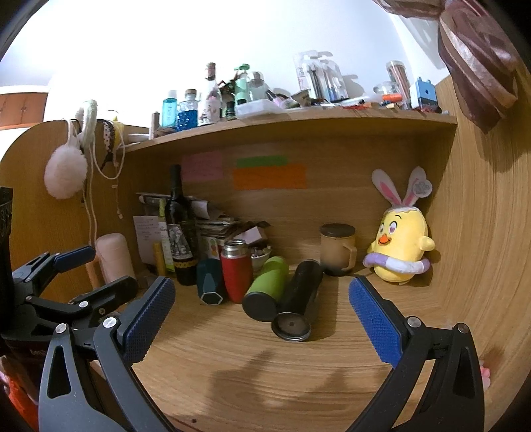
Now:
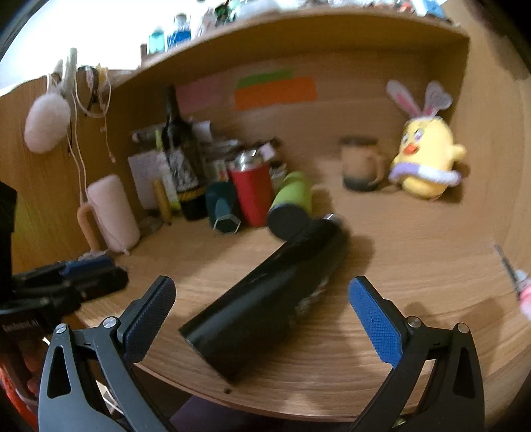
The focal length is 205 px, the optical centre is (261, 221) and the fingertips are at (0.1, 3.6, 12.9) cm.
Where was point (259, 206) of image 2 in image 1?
[239, 287]
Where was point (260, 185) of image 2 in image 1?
[241, 271]
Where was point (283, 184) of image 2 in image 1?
[263, 268]
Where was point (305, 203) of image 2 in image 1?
[276, 291]
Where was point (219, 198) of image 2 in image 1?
[207, 273]
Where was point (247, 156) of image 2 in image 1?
[234, 245]
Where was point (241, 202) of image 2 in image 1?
[225, 281]
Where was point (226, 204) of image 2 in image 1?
[213, 280]
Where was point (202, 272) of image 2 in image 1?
[187, 334]
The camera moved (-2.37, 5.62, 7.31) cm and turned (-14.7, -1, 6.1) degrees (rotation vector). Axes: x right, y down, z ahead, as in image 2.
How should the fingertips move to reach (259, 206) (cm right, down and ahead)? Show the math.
Same point in image 1: (239, 287)
Lens distortion: too large to triangulate
Depth ≈ 34.0 cm
Right of the camera = (x - centre x) × depth / focal length = (259 - 261) × 34.0 / 205 = -0.3 cm
Down from the camera = (y - centre y) × depth / focal length = (206 - 221) × 34.0 / 205 = -2.5 cm
Offset = (right, down, depth) - fingertips = (-0.3, -2.5, 34.0) - (0.1, 3.6, 12.9) = (-0.4, -6.1, 21.1) cm
Would the fingertips close on that exact spot? no
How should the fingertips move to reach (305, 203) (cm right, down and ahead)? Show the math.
Same point in image 1: (276, 291)
Lens distortion: too large to triangulate
Depth ≈ 29.2 cm
Right of the camera = (x - centre x) × depth / focal length = (305 - 261) × 29.2 / 205 = 6.3 cm
Down from the camera = (y - centre y) × depth / focal length = (203 - 221) × 29.2 / 205 = -2.6 cm
Offset = (right, down, depth) - fingertips = (6.3, -2.6, 29.2) - (0.1, 3.6, 12.9) = (6.2, -6.2, 16.3) cm
Would the fingertips close on that exact spot? no
